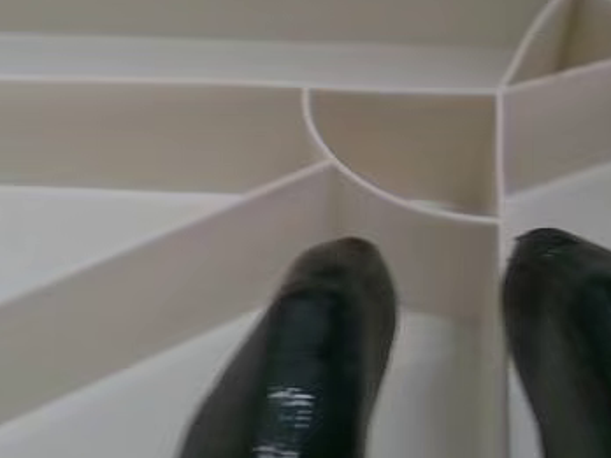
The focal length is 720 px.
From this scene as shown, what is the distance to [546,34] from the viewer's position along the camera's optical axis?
163 mm

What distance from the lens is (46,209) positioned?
189mm

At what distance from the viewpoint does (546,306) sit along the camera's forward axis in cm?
7.6

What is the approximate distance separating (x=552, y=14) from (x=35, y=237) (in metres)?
0.136

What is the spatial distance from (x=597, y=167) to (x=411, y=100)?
0.173ft

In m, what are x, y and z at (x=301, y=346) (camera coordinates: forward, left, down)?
(0.069, 0.000, 0.011)

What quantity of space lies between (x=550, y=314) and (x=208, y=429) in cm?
3.8

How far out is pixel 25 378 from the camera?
15.1 cm

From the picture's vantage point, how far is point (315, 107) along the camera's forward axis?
0.156m

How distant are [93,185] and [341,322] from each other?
13.3cm

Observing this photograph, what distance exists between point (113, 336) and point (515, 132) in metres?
0.099

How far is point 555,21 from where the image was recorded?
163 mm

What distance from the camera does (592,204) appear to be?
0.164 meters

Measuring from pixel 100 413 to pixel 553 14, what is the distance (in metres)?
0.135

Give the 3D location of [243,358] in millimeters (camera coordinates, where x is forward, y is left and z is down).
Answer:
(71, 6, 13)

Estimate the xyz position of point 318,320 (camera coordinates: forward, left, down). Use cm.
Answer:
(7.2, -0.1, 0.9)

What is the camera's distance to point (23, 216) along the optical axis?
7.44 inches

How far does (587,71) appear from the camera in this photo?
0.478 ft
